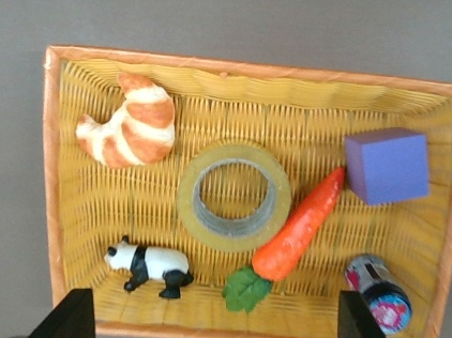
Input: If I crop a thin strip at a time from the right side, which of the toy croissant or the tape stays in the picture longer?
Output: The toy croissant
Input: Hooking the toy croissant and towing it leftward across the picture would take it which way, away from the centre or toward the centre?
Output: Away from the centre
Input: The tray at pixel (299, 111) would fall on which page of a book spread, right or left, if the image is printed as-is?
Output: Right
